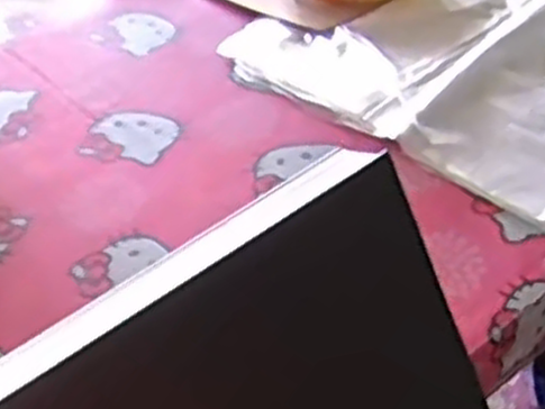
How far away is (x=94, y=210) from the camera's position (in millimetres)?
713

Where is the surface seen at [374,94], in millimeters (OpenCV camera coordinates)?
(88, -94, 771)

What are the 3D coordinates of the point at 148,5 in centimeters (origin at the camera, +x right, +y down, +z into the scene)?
(-12.6, -20.3, 92.2)

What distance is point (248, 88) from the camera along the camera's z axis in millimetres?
825

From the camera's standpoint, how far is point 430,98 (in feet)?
2.496

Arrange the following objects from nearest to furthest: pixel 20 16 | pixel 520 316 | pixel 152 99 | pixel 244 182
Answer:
pixel 520 316, pixel 244 182, pixel 152 99, pixel 20 16

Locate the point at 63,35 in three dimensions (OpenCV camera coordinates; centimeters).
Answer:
(-20.3, -16.4, 88.3)

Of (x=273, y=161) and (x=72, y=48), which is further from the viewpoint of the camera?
(x=72, y=48)

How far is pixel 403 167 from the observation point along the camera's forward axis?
0.729 metres

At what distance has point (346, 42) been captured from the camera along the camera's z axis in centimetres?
82.8

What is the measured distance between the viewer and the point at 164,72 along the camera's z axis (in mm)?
844

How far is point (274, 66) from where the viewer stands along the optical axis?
2.717 ft

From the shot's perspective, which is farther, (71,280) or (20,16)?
(20,16)

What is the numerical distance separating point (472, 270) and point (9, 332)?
332 mm

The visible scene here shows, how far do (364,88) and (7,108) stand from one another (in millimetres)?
323

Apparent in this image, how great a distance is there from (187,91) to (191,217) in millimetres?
164

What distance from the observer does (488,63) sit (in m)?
0.785

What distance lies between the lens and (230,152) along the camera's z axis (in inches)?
30.17

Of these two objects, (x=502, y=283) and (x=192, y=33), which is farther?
(x=192, y=33)

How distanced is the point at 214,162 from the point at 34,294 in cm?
19.3

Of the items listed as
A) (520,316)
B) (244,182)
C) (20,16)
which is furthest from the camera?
(20,16)

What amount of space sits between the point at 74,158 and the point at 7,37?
7.80 inches

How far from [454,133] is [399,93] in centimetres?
6.1
